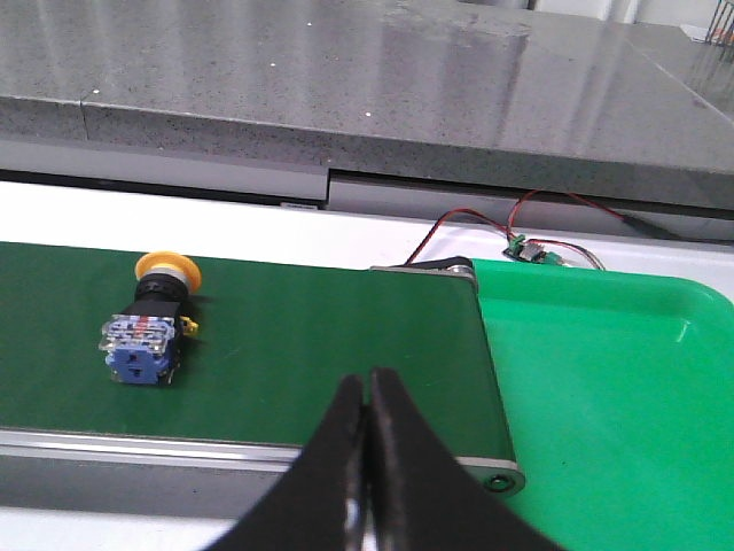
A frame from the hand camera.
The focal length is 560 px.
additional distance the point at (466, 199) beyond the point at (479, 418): 27.7 centimetres
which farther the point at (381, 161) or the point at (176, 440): the point at (381, 161)
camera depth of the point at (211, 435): 28.6 centimetres
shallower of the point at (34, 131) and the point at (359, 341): the point at (359, 341)
